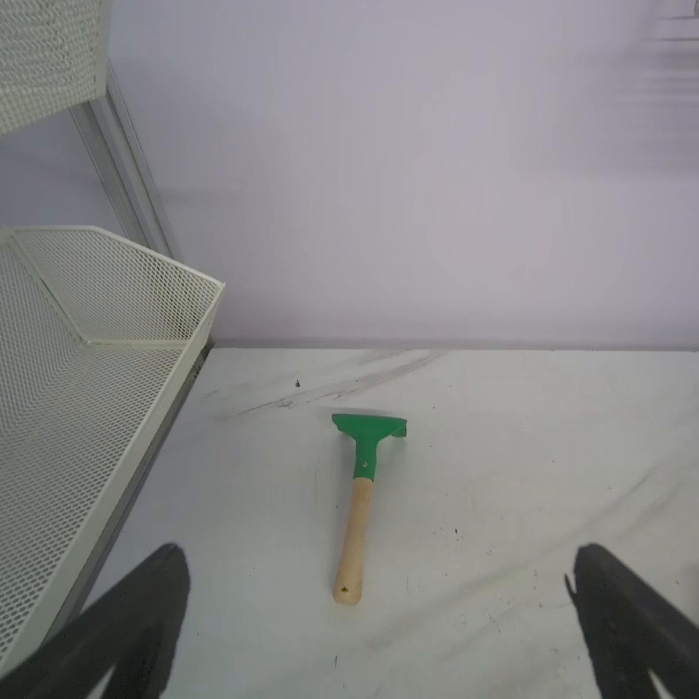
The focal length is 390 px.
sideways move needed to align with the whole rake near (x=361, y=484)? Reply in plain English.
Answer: Measured left/right from the fingertips, the whole rake near (x=361, y=484) sits 2.0cm left.
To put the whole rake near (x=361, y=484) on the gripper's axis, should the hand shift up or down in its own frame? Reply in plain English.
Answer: To aim directly at the whole rake near (x=361, y=484), the end effector must shift, in its own frame, down.
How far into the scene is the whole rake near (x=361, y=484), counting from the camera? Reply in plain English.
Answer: The photo places the whole rake near (x=361, y=484) at a depth of 33.8cm.
